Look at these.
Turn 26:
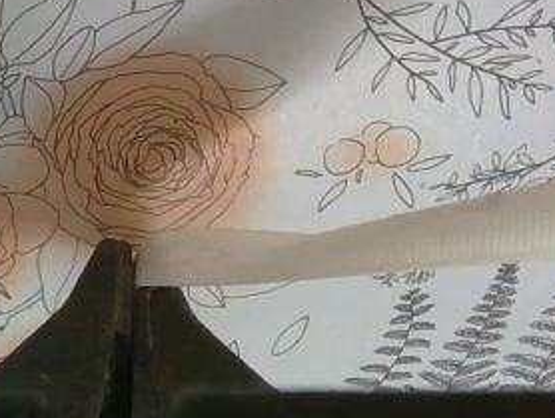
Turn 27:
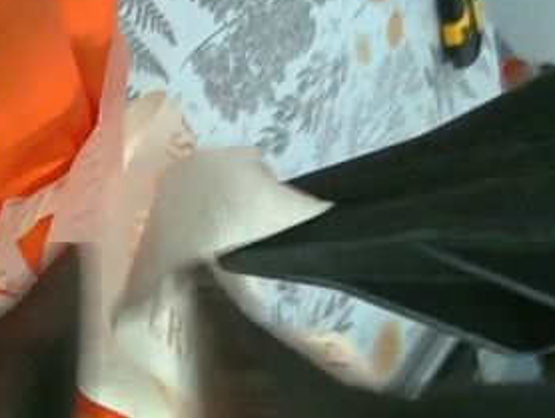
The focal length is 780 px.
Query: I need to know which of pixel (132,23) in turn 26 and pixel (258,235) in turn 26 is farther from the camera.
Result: pixel (258,235) in turn 26
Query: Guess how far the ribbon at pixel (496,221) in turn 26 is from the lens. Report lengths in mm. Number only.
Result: 174
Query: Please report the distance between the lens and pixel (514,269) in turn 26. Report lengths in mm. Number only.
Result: 186
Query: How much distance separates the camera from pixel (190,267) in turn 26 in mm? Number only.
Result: 157
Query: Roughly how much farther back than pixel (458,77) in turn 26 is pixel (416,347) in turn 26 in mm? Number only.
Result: 40
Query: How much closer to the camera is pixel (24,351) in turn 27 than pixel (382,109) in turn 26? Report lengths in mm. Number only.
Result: 63
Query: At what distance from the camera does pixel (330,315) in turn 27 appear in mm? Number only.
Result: 486
